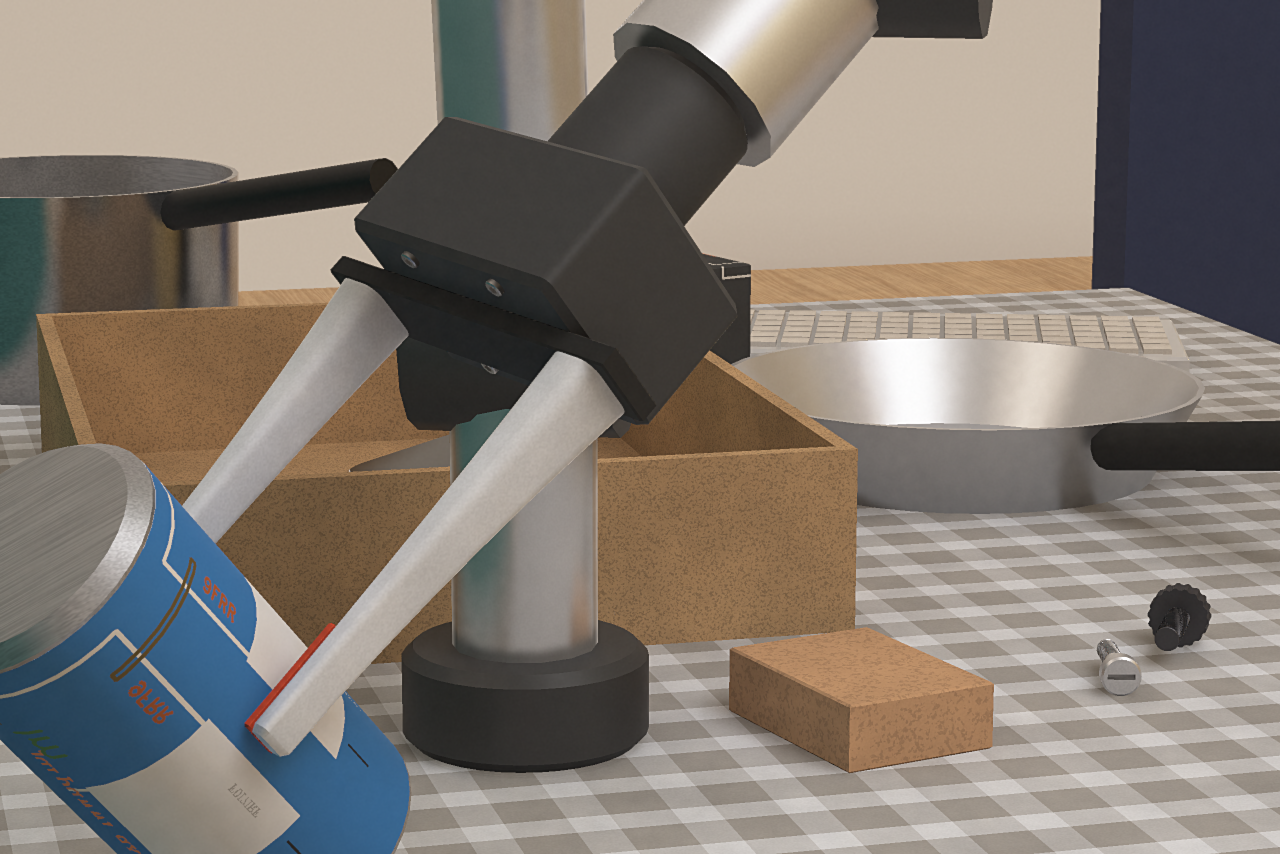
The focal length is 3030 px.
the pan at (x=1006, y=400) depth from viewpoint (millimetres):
1600
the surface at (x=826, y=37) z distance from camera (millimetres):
771
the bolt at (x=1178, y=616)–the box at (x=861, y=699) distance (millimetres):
193
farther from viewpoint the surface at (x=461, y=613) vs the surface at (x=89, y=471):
surface at (x=461, y=613)
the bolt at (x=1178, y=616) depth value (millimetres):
1182
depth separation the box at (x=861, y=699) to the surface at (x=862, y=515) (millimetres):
371
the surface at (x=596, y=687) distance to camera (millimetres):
1042
